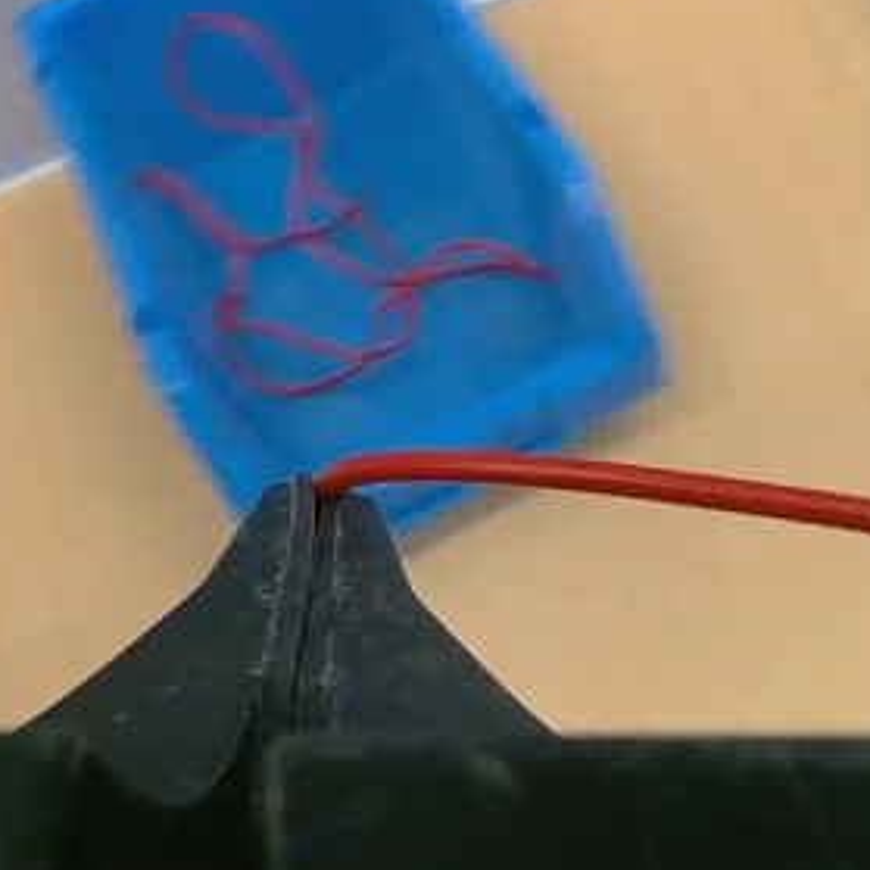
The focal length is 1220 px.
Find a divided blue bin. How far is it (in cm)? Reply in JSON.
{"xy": [441, 141], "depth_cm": 53.4}
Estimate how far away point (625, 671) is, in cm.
41.0
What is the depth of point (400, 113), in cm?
54.9
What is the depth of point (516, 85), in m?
0.399
